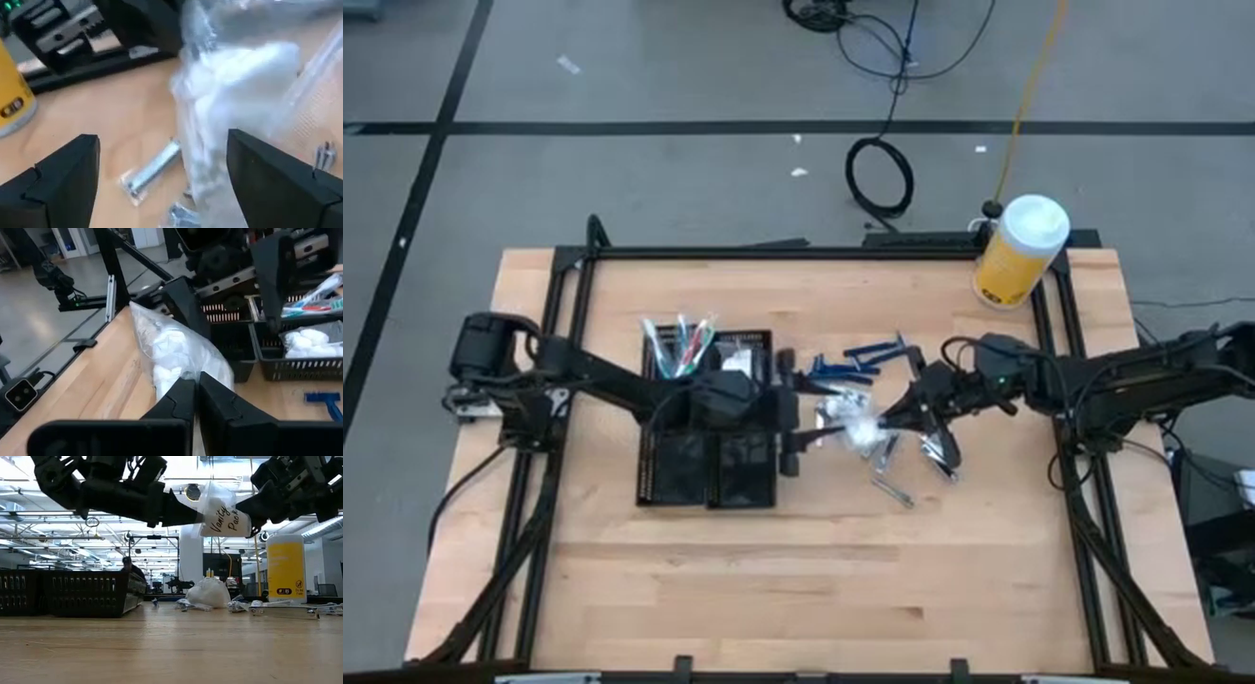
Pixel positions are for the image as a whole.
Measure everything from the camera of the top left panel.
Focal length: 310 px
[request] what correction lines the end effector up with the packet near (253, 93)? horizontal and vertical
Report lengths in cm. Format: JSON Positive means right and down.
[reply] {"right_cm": 3.4, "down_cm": -1.5}
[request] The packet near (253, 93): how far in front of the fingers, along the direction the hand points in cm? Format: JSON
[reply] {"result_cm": 0.7}
